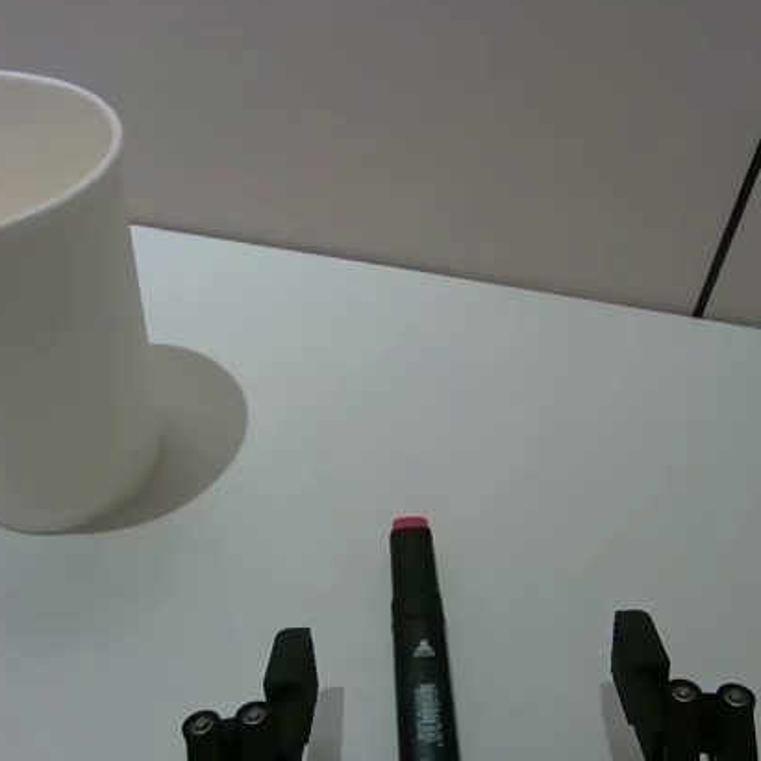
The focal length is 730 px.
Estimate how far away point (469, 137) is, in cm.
30.1
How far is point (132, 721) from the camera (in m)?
0.203
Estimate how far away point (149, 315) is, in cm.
31.8
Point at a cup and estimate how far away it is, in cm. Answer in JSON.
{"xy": [6, 304], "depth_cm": 17.1}
